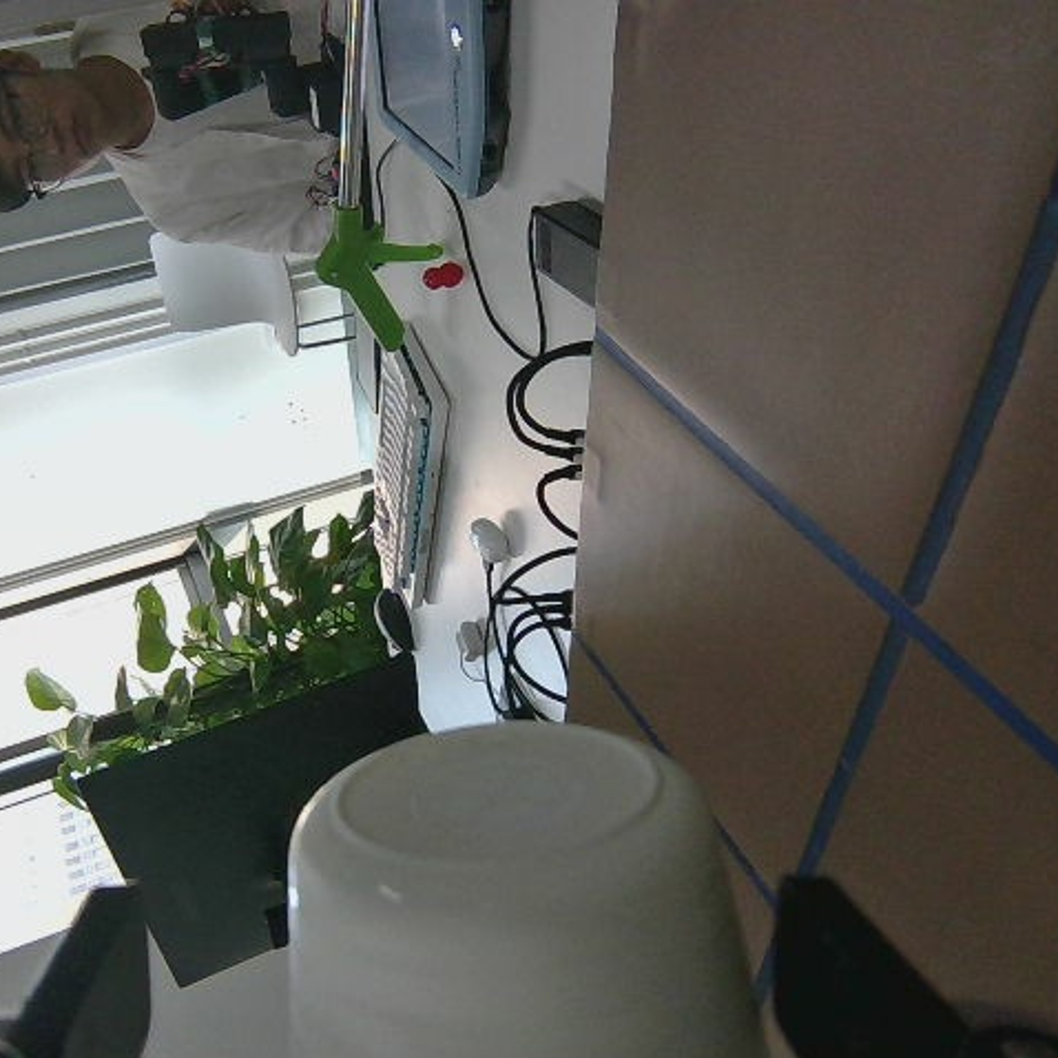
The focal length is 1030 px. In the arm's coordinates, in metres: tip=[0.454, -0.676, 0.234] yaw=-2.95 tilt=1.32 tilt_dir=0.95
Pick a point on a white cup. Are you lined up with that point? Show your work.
White cup: at (510, 890)
Spot straight below the gripper: right of the image
Gap right in the image ~ 0.017 m (measured parallel to the ground, though from here the point appears left of the landing spot)
Gap up in the image ~ 0.044 m
Image right, in the arm's axes = (cos(yaw), sin(yaw)) = (cos(-2.95), sin(-2.95)) = (-0.982, -0.190)
Image up, in the arm's axes = (-sin(yaw), cos(yaw)) = (0.190, -0.982)
Move = gap right * image right + gap up * image up = 0.017 * (-0.982, -0.190) + 0.044 * (0.190, -0.982) = (-0.008, -0.046) m
Target = tip + move = (0.454, -0.676) + (-0.008, -0.046) = (0.446, -0.722) m
Distance to move = sqrt((-0.008)**2 + (-0.046)**2) = 0.047 m
Lined up (within 0.02 m)? 0.047 >= 0.02, so no
